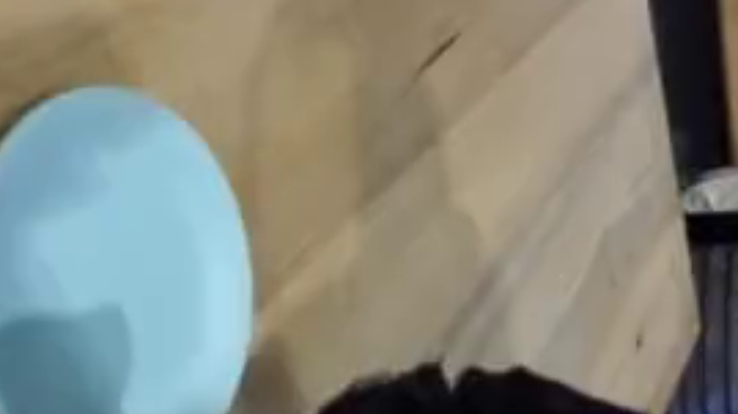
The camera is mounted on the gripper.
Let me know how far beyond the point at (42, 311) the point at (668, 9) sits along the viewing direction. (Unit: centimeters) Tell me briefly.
152.8 cm, approximately.
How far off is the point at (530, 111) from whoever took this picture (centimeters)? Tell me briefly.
I'd say 56.7 cm.
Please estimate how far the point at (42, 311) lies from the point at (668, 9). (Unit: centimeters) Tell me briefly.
Just about 166.5 cm.
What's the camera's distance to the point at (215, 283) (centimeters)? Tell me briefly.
About 31.0 cm from the camera.
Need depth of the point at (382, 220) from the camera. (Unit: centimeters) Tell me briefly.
Around 41.9 cm.
